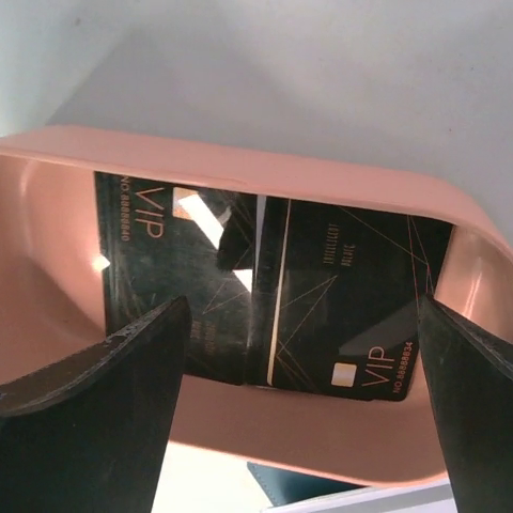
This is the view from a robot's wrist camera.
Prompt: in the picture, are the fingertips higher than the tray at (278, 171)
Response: no

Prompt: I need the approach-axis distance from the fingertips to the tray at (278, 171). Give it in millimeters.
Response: 20 mm

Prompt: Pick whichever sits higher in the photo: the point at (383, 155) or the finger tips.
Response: the point at (383, 155)

